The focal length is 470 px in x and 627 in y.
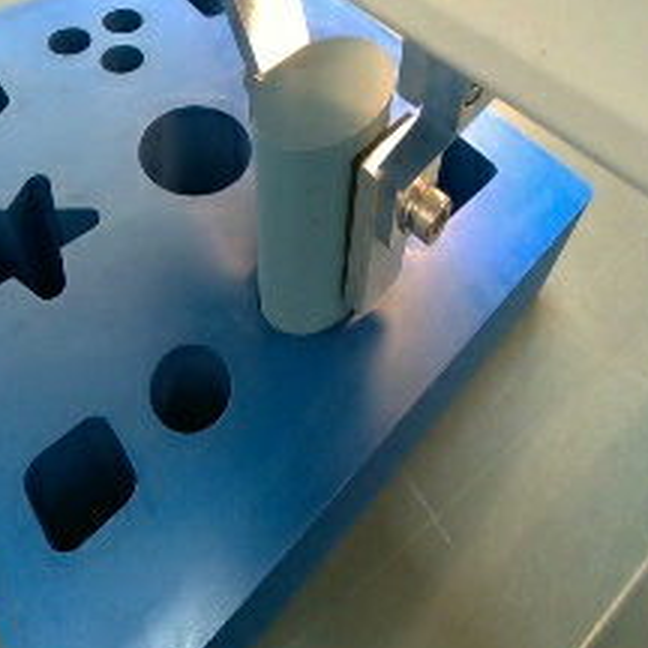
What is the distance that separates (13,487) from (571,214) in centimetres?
20.1

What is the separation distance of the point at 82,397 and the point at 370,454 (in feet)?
0.26

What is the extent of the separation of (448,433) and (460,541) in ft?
0.11

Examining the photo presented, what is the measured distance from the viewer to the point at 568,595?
16.6cm

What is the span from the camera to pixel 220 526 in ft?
0.37

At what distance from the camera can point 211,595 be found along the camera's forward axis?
0.341 ft

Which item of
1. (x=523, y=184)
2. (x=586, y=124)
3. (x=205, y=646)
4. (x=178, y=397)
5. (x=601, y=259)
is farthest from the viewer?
(x=601, y=259)

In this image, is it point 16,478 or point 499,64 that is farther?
point 16,478

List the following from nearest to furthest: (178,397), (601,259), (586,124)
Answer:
(586,124) < (178,397) < (601,259)

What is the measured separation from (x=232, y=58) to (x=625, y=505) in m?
0.21

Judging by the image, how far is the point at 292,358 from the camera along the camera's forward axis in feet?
0.45

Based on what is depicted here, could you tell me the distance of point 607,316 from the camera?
0.23 meters

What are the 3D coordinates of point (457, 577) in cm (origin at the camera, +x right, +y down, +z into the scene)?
(4.6, 6.6, 16.3)

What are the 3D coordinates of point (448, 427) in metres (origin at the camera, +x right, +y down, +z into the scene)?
(0.050, 0.031, 0.192)

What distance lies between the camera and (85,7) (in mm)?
219

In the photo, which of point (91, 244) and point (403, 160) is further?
point (91, 244)

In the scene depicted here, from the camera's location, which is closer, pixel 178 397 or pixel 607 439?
pixel 178 397

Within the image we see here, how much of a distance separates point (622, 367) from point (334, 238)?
6.70 inches

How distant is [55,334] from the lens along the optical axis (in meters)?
0.13

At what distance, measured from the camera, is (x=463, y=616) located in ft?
0.52

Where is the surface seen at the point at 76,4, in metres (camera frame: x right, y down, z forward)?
(-0.119, -0.116, 0.220)

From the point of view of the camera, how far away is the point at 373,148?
4.22 inches

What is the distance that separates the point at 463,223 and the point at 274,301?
0.08m
